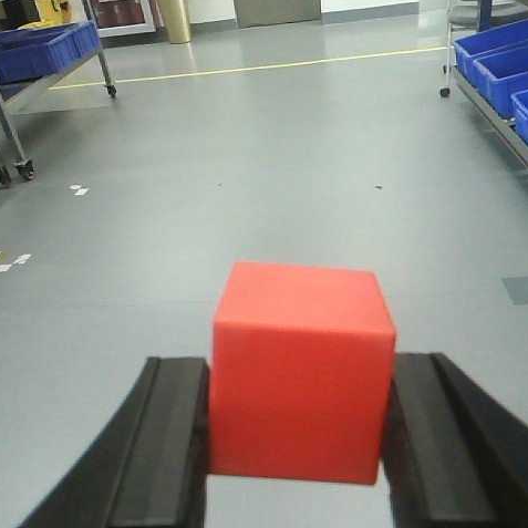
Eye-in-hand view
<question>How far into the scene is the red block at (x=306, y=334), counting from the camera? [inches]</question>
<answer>around 4.0 in</answer>
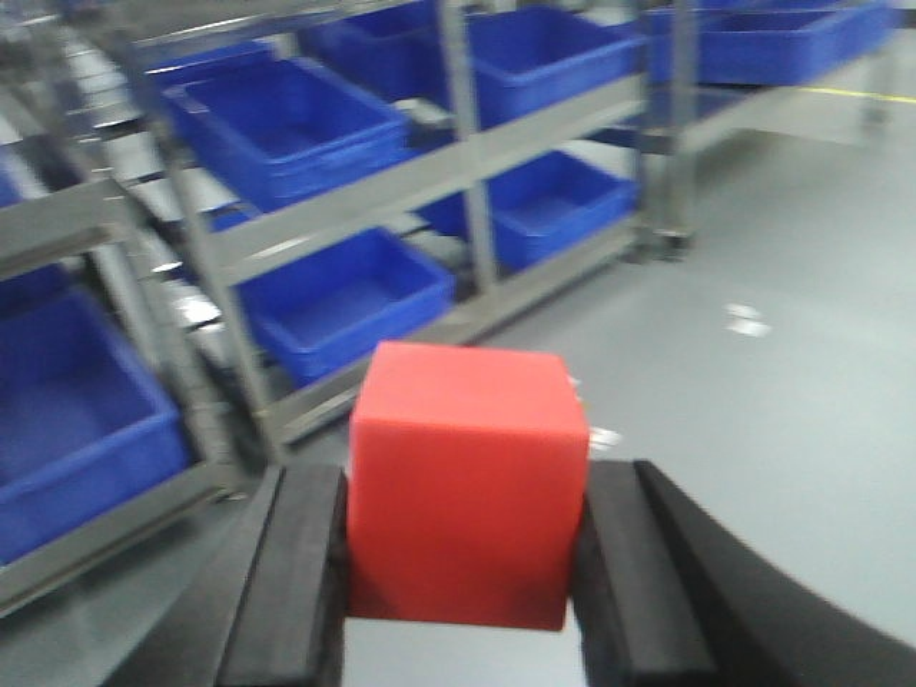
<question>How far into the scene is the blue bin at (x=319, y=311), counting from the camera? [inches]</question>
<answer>around 70.4 in</answer>
